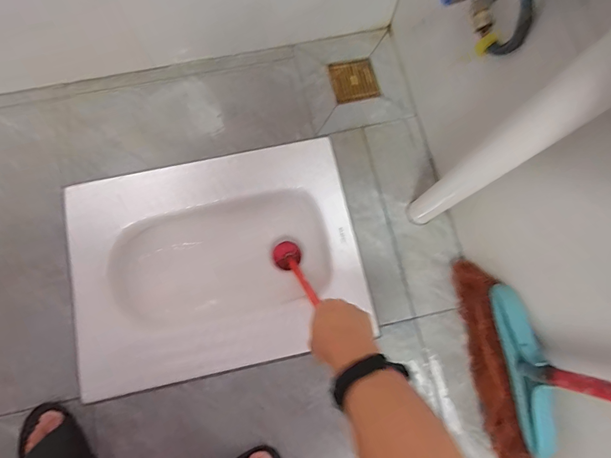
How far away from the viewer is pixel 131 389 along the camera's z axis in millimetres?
626

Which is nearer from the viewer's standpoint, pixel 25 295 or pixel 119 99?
pixel 25 295

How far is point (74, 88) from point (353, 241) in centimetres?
67.9

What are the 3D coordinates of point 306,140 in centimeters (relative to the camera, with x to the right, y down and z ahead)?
(0.3, -18.7, 74.4)

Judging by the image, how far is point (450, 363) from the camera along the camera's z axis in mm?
655

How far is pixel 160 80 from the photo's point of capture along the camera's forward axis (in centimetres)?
76.8

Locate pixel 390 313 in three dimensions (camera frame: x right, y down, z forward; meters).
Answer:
(0.164, 0.163, 0.673)

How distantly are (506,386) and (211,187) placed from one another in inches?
24.77

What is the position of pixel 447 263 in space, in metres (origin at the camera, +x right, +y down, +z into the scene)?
(0.280, 0.069, 0.689)

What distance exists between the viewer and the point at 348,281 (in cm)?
68.4

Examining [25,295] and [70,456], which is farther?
[25,295]

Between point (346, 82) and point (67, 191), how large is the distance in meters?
0.627

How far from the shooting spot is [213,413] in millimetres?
618

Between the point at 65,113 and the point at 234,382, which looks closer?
the point at 234,382

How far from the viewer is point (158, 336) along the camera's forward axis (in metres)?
0.657

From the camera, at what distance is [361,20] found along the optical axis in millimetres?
780

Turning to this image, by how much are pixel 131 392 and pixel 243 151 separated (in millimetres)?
501

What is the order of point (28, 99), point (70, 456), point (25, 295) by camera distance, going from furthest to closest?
1. point (28, 99)
2. point (25, 295)
3. point (70, 456)

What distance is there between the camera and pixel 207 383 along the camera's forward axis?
634 mm

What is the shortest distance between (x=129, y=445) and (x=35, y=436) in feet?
0.496

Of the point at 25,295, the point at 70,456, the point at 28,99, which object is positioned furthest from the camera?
the point at 28,99

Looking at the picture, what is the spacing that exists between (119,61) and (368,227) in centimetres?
69.2

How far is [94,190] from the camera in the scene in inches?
27.88
